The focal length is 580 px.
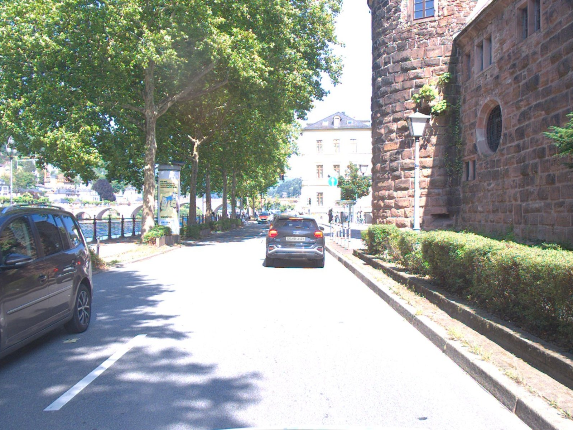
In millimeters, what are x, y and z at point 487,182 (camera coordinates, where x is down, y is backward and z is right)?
(-1209, -22450, 7845)

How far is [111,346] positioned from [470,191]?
66.2 ft

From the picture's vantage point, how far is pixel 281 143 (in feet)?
186

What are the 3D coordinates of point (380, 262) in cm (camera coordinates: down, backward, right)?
(114, -1463, 239)

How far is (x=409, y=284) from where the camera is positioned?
36.2ft

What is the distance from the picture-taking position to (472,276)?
8025 millimetres

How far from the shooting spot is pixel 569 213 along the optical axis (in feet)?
52.5

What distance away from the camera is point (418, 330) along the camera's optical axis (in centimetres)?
790

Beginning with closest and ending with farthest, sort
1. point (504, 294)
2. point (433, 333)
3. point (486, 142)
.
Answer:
point (504, 294) → point (433, 333) → point (486, 142)

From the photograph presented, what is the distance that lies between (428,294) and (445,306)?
1070 mm

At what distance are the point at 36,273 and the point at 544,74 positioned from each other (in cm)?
1607

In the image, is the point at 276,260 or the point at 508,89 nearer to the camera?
the point at 276,260

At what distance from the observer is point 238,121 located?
51.2m

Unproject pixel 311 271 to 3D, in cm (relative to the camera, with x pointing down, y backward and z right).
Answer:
(150, -1617, 69)

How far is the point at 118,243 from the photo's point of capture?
28.7 metres

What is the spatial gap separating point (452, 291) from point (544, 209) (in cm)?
999

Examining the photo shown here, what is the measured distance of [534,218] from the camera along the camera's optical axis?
18.2 meters

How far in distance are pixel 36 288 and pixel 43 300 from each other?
0.17 m

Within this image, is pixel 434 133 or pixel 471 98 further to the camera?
pixel 434 133

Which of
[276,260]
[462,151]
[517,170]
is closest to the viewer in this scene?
[276,260]

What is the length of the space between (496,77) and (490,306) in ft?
52.4

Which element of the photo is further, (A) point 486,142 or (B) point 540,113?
(A) point 486,142

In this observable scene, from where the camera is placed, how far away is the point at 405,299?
9.79m
